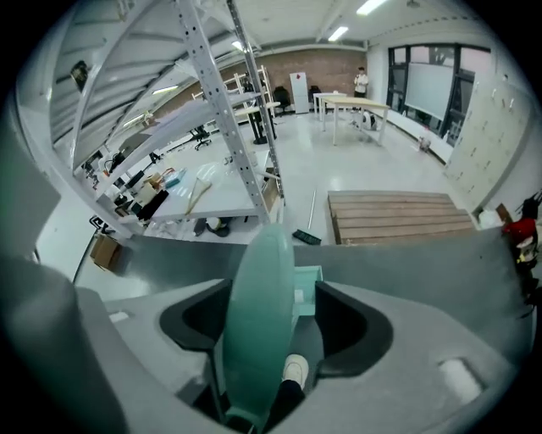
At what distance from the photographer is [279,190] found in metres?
1.237

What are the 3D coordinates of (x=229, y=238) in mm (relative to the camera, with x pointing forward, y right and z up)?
(1053, -358, -179)

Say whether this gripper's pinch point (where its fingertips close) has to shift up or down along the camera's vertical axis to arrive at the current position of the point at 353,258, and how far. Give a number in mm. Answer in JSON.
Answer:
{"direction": "down", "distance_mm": 169}

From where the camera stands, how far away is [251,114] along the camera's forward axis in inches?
92.83

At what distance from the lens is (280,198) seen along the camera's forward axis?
51.22 inches

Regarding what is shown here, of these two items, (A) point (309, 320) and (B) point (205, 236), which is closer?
(A) point (309, 320)

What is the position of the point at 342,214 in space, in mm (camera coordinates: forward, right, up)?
(960, 582, 30)

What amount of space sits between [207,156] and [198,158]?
320 millimetres

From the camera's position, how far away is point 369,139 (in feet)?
6.647

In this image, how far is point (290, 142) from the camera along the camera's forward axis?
7.803ft

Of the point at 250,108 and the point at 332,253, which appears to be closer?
the point at 332,253

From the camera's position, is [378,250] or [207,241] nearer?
[378,250]

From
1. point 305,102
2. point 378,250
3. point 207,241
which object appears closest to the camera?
point 378,250

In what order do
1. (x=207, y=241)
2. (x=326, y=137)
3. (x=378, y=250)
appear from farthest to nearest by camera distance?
(x=326, y=137) > (x=207, y=241) > (x=378, y=250)

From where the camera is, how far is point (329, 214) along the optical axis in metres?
1.194

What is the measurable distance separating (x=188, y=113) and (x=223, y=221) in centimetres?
91.7

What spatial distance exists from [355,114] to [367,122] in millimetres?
662

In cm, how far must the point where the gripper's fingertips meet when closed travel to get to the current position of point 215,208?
61.2

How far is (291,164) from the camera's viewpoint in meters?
1.862

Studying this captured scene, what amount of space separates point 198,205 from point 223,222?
416 mm

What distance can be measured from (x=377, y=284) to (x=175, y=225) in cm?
182.1

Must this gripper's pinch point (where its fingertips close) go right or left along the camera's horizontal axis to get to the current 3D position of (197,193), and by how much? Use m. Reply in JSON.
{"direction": "left", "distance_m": 0.476}

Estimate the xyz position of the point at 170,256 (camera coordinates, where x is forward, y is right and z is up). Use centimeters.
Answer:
(88.4, -84.0, -32.4)

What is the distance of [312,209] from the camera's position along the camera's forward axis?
1259 millimetres

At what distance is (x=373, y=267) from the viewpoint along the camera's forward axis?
0.556 meters

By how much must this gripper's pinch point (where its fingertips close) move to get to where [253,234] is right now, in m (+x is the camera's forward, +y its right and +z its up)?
(0.930, -0.136, -0.084)

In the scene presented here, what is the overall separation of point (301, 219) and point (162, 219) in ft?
3.821
